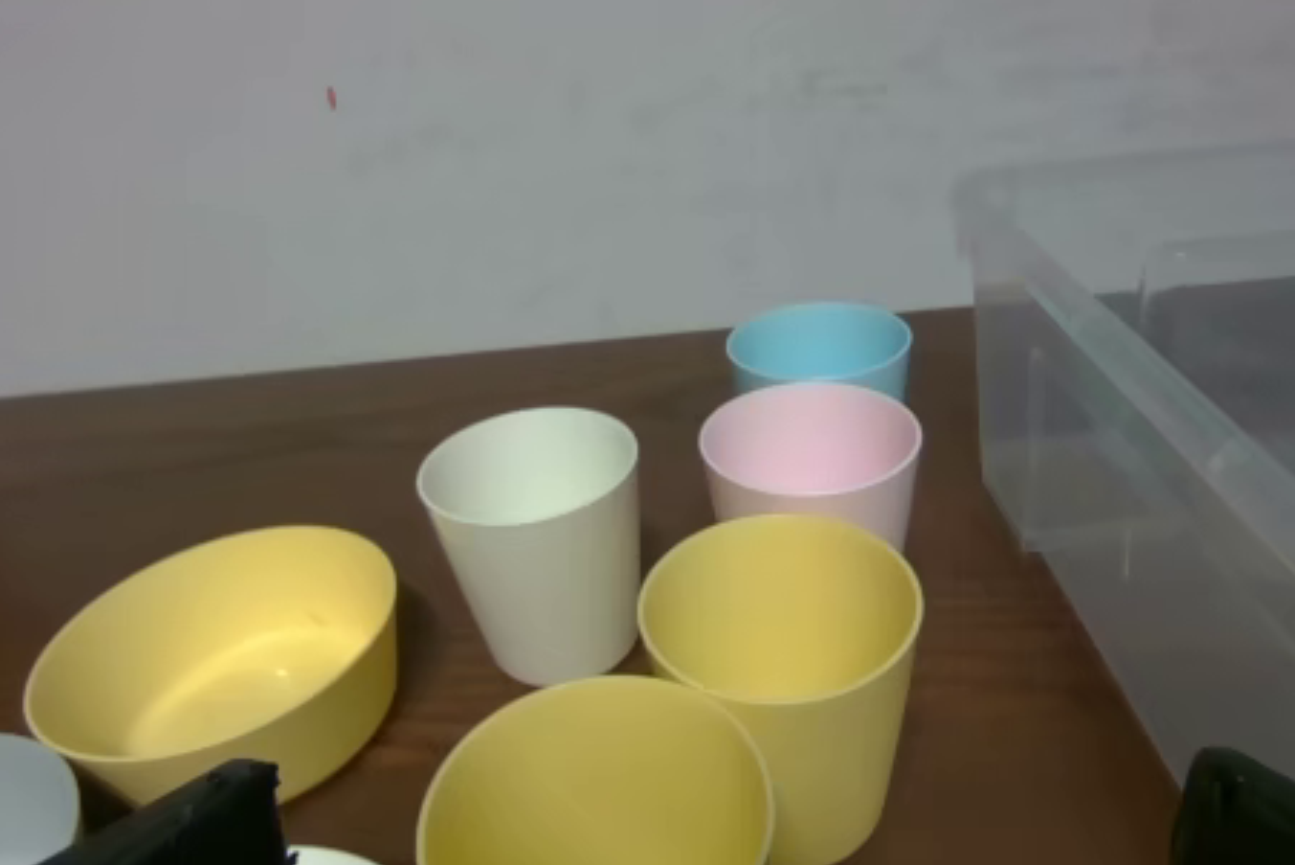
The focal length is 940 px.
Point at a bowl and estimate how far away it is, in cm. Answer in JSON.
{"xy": [222, 662], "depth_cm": 37.0}
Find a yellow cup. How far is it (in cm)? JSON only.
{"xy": [782, 596], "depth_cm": 29.3}
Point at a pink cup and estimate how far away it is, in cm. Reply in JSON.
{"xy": [808, 443], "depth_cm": 35.6}
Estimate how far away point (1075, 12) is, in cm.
52.0
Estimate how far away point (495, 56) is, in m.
0.525
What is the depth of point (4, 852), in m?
0.295
